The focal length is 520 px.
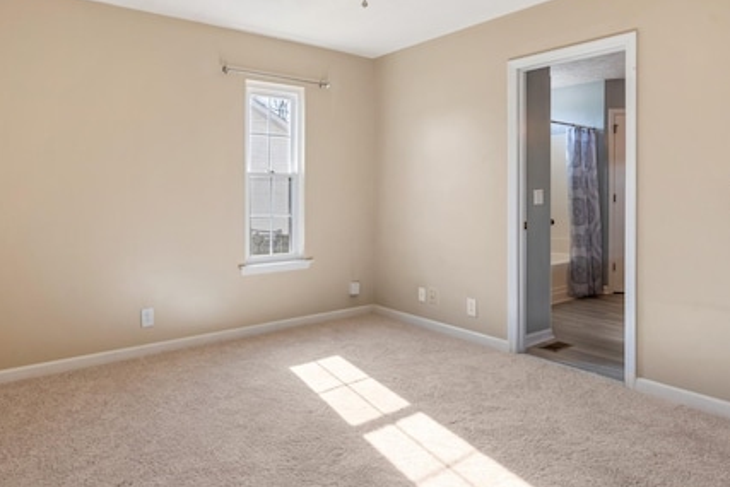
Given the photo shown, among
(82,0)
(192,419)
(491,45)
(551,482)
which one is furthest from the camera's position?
(491,45)

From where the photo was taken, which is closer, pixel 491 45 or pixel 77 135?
pixel 77 135

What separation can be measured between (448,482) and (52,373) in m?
2.62

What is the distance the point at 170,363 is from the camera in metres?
3.57

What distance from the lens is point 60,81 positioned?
320 cm

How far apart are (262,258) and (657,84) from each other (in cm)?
305

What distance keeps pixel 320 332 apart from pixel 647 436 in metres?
2.44

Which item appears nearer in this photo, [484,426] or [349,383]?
[484,426]

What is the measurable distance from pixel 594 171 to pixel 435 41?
10.1 feet

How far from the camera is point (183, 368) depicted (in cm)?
348

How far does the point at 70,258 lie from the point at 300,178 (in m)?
1.96

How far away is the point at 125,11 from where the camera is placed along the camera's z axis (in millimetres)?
3431

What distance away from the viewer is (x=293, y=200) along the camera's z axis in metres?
4.56

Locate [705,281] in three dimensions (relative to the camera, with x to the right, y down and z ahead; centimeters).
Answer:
(186, 20, 307)

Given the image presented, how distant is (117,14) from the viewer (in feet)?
11.1

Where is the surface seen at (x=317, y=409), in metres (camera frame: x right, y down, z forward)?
(-0.28, 0.92, 2.94)

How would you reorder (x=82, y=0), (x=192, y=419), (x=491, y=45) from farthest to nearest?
(x=491, y=45), (x=82, y=0), (x=192, y=419)

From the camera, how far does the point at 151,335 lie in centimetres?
374

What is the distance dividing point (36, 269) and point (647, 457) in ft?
11.7

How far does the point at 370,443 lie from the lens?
8.46 feet

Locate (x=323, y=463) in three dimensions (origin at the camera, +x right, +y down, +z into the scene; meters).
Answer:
(-0.19, 0.98, 2.37)

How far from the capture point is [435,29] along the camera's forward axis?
13.6 ft

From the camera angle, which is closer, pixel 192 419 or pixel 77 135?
pixel 192 419
